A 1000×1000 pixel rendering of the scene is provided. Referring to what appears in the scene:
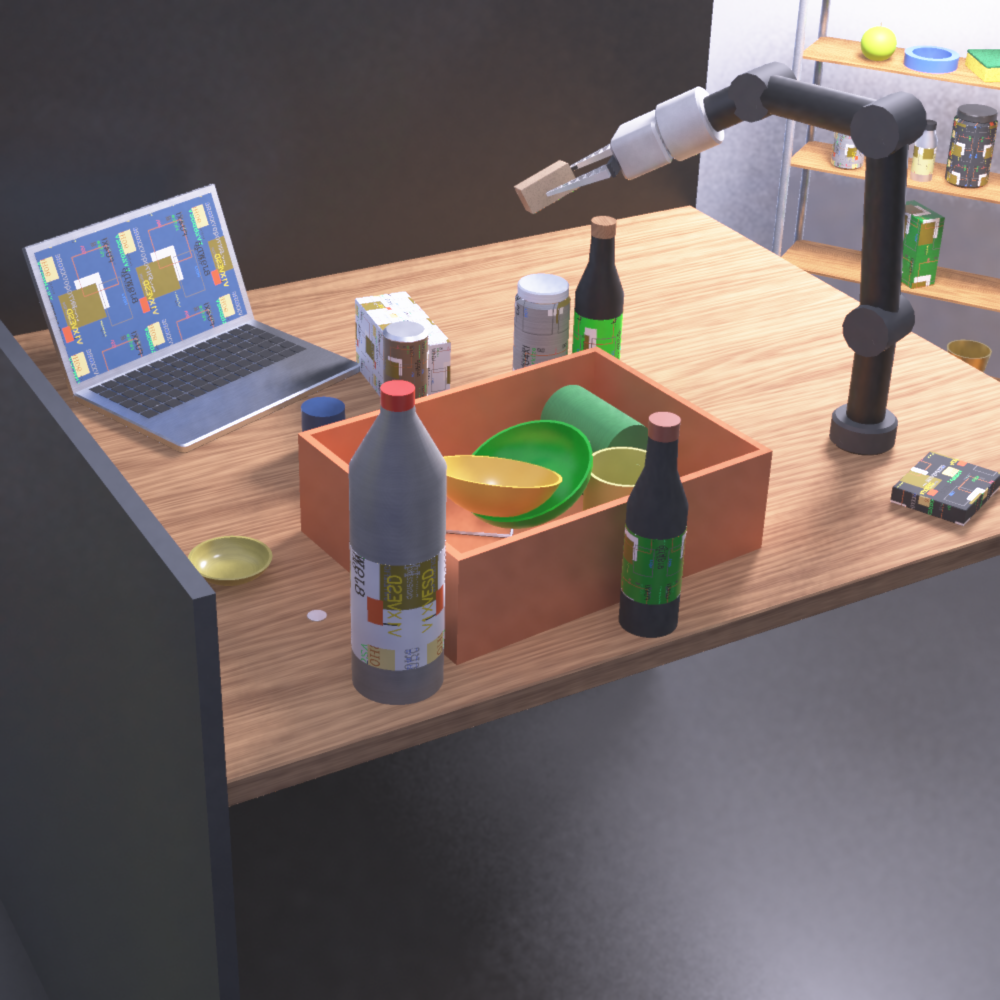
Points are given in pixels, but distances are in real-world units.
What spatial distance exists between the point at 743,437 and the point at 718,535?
0.109 metres

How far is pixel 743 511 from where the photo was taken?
193.0 cm

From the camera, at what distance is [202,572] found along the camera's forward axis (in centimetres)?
189.0

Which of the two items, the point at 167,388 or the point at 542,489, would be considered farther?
the point at 167,388

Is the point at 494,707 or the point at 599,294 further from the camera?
the point at 599,294

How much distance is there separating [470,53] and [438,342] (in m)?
0.560

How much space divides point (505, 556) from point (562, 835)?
1235 mm

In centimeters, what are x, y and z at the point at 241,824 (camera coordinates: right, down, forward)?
(-40.9, 51.3, 288.2)

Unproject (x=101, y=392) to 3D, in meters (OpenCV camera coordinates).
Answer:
(-0.486, -0.131, 2.224)

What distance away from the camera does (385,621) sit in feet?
5.465

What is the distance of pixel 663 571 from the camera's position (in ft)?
5.846

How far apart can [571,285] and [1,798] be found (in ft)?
3.496

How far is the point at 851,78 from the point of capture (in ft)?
13.175

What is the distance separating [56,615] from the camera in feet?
6.374

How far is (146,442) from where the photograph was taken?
7.028 ft

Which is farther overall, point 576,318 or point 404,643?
point 576,318

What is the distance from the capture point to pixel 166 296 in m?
2.318
